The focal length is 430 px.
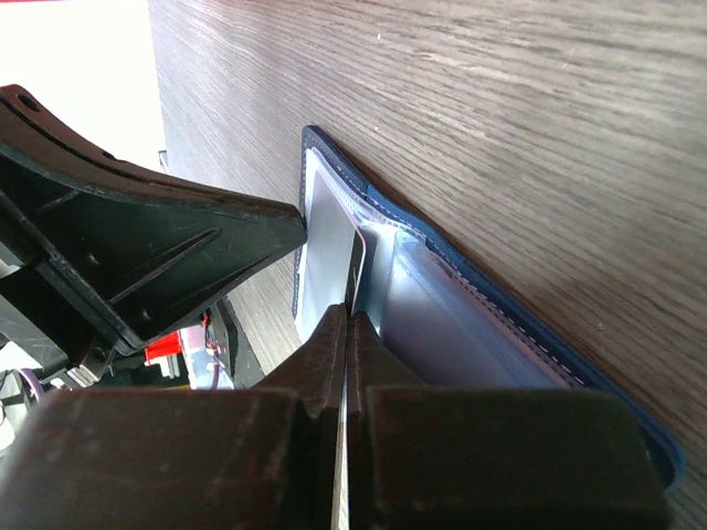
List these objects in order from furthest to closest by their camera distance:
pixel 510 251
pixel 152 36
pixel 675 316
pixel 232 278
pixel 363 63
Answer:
pixel 152 36, pixel 232 278, pixel 363 63, pixel 510 251, pixel 675 316

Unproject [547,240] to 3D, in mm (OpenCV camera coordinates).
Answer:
(39, -5, 87)

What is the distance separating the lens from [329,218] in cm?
16.1

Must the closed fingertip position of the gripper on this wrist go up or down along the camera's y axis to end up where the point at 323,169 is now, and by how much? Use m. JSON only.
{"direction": "up", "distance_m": 0.054}

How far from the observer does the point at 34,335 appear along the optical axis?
0.482 ft

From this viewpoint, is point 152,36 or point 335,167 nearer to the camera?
point 335,167

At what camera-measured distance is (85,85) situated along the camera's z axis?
56.7cm

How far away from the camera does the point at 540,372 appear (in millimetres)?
87

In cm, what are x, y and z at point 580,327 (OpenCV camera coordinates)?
(4.4, 1.2, 8.3)

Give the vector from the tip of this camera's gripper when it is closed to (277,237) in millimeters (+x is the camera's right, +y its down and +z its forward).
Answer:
(-30, -29, 32)

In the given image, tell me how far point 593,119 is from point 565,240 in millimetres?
22

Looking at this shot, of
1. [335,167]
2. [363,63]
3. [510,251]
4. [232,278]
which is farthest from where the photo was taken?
[232,278]

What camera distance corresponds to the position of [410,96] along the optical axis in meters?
0.12

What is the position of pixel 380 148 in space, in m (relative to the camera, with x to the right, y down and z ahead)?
(0.008, -0.036, 0.133)

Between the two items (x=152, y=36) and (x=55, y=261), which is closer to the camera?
(x=55, y=261)

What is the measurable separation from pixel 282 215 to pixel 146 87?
1.798 feet

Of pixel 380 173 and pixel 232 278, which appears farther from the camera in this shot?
pixel 232 278

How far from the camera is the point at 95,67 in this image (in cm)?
56.1

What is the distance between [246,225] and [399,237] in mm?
75

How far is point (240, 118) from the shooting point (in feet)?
0.85

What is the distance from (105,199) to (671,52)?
162mm

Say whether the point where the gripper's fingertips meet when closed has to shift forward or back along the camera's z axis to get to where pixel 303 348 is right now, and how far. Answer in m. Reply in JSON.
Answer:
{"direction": "back", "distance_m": 0.046}

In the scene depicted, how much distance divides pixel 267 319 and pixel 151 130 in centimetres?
48.5

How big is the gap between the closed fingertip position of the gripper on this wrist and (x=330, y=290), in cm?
2.0

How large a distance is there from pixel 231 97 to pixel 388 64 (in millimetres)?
176

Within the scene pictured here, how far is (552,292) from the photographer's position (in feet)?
0.29

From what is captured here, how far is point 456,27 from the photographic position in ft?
0.32
